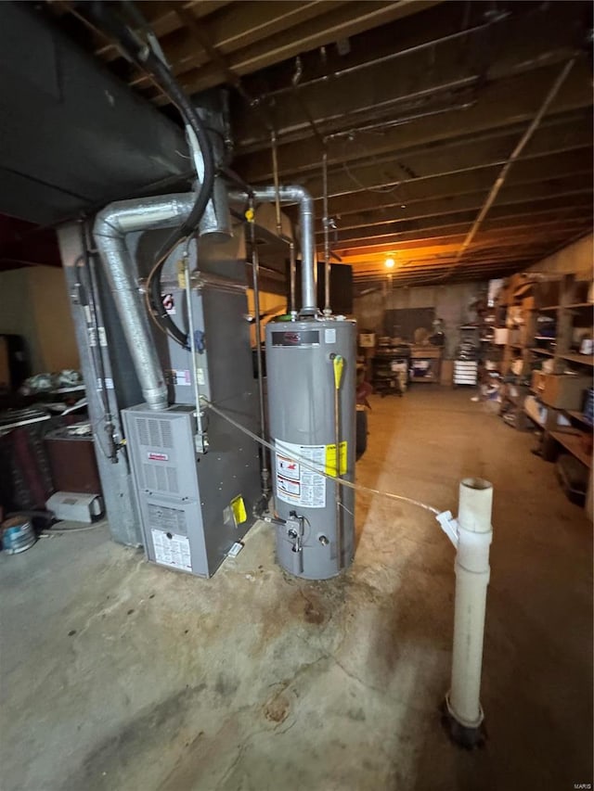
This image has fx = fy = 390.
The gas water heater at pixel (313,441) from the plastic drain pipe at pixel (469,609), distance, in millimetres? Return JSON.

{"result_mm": 944}

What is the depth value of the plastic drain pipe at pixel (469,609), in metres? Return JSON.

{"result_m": 1.368}

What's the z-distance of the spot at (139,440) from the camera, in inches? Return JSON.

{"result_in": 84.7}

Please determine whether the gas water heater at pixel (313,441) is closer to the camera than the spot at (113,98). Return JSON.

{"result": false}

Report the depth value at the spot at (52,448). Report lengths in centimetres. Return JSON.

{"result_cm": 291.4}

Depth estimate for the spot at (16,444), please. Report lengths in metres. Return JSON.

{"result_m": 2.807}

